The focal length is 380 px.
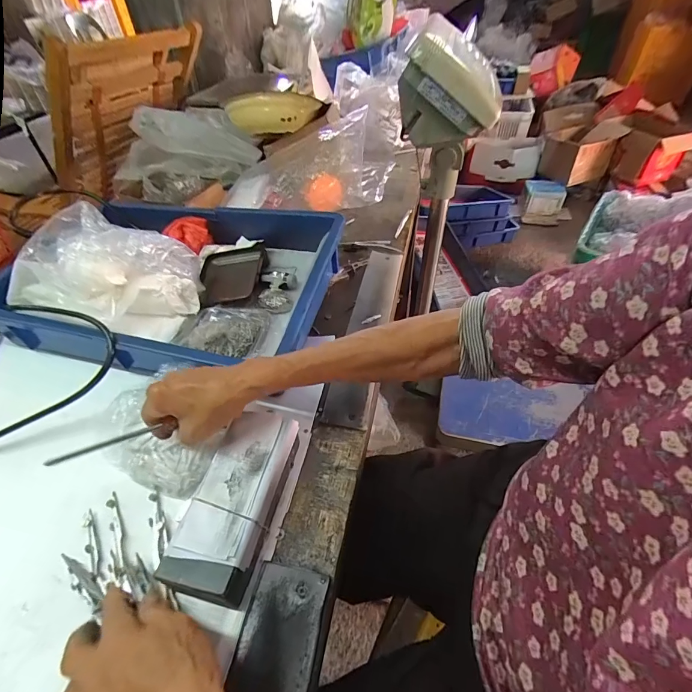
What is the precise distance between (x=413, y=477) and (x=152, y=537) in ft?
1.09

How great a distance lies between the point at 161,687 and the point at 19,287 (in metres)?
0.49

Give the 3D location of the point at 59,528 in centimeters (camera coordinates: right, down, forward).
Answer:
(-26.3, 16.9, 34.0)

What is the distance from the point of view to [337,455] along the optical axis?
38.2 centimetres

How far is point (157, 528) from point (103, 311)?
274mm

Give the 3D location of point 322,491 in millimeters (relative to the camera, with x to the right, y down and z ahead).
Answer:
(-23, 139, 355)

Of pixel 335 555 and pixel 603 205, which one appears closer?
pixel 335 555

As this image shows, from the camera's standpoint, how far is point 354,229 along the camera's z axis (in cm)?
71.6

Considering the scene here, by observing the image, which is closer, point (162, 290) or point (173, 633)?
point (173, 633)

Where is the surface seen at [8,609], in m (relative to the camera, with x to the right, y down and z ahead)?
(-0.273, 0.213, 0.297)

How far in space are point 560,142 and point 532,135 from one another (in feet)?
1.00

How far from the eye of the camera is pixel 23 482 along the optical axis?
37.6 centimetres

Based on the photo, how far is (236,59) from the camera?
1.59 m

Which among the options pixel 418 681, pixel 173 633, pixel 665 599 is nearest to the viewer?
pixel 665 599

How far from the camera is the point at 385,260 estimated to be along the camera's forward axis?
628 millimetres

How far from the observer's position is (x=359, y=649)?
79.2 centimetres

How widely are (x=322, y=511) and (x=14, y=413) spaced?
38.3cm

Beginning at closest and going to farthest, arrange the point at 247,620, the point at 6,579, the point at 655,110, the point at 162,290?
the point at 247,620
the point at 6,579
the point at 162,290
the point at 655,110

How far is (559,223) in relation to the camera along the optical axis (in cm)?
207.4

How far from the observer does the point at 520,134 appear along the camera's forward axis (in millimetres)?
2201

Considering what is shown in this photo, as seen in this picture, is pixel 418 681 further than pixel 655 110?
No

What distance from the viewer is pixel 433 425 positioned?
45.58 inches

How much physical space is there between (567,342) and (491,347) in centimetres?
5.6
